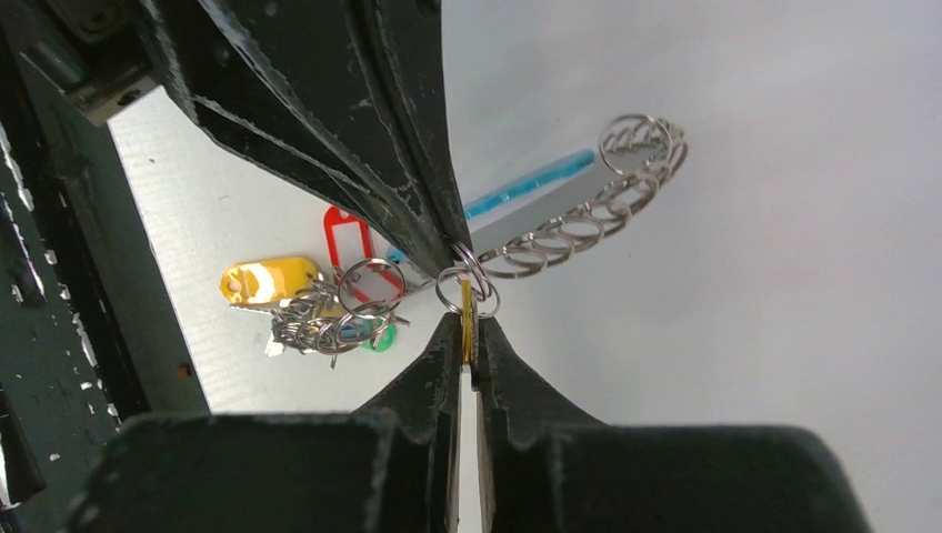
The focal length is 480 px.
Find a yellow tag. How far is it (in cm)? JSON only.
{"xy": [263, 282], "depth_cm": 25.3}
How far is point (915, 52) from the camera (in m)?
0.348
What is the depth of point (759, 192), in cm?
32.7
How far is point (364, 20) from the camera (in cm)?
8.8
